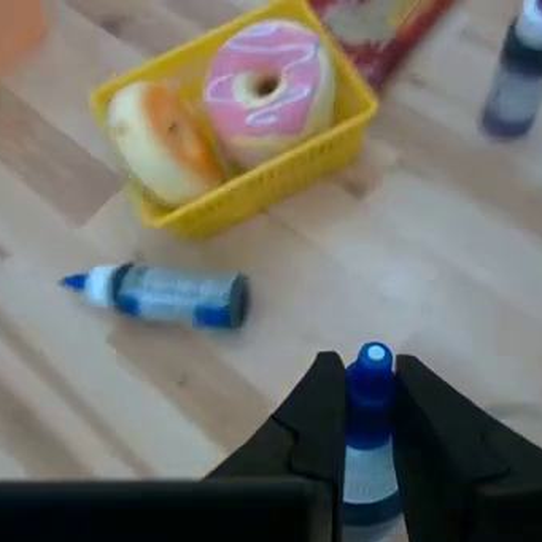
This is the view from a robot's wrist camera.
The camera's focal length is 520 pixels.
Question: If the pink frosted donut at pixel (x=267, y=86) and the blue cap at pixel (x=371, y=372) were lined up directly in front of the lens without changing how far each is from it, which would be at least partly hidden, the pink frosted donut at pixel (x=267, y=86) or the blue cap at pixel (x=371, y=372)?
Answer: The pink frosted donut.

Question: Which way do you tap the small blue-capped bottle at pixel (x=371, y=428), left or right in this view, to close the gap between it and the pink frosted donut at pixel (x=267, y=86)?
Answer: Left.

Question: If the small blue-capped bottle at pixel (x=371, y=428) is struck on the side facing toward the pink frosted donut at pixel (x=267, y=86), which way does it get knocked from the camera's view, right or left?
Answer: Right.

